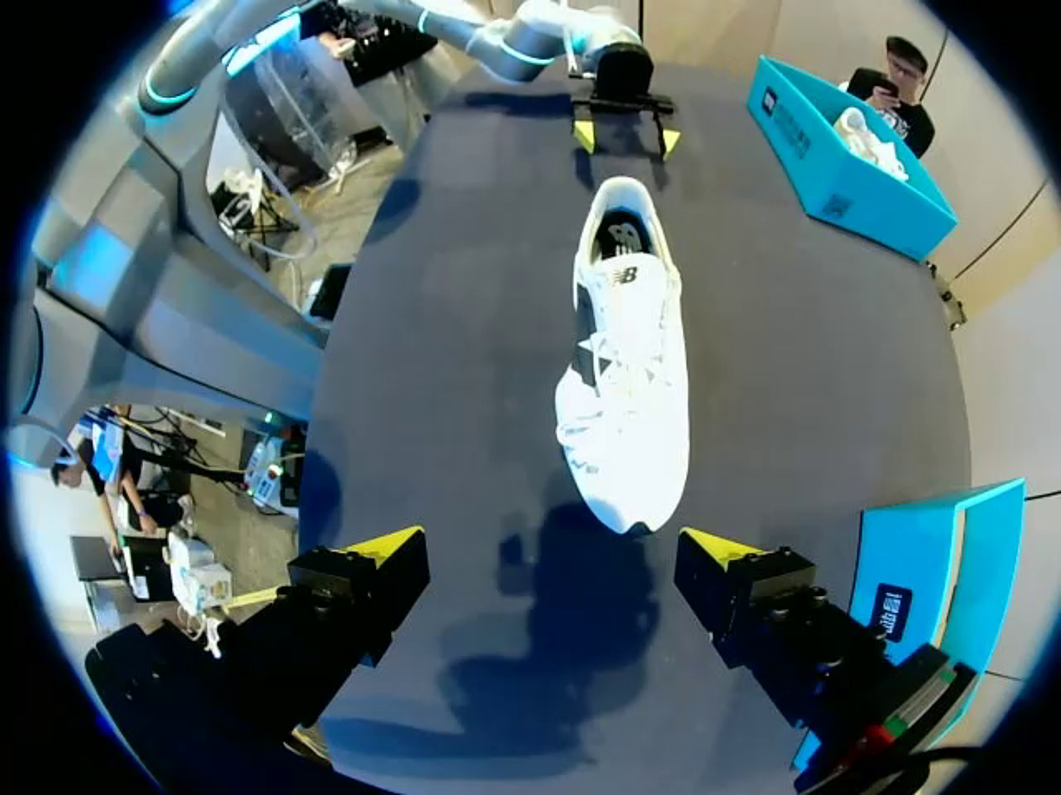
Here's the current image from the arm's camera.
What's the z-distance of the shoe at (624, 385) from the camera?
About 23.8 cm.

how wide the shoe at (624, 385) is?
About 8.3 cm.

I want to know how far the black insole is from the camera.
About 31.3 cm.

